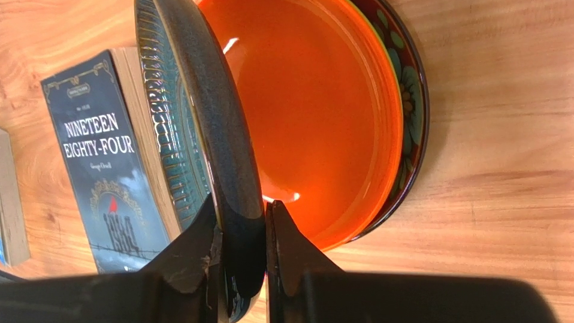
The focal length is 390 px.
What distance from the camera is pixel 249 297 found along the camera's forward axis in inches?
4.21

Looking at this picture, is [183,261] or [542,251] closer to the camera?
[183,261]

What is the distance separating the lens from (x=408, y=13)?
0.600 feet

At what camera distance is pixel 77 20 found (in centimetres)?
31.4

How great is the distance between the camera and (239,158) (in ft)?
0.33

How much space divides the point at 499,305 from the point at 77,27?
0.37 metres

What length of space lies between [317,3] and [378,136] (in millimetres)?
65

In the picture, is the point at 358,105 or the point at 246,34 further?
the point at 246,34

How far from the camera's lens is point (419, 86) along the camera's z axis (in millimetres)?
171

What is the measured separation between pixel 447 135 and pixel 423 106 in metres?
0.02

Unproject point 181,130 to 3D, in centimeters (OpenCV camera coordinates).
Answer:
(-5.8, -1.7, 21.0)

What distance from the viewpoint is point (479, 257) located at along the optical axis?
0.651 feet

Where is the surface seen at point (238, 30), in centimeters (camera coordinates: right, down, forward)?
(-2.7, -7.0, 20.6)

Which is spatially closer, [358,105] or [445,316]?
[445,316]

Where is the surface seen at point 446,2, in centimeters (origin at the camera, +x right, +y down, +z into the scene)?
(6.9, -6.9, 17.4)

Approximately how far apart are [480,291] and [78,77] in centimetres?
33.6

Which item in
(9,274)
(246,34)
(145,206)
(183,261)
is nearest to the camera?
(183,261)

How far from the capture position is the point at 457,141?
0.19m

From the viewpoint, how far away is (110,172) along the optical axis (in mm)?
316

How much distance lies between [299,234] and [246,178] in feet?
0.07

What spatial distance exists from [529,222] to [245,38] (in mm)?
162

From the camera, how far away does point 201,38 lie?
102 mm

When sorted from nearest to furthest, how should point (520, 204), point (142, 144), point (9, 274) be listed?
1. point (520, 204)
2. point (142, 144)
3. point (9, 274)
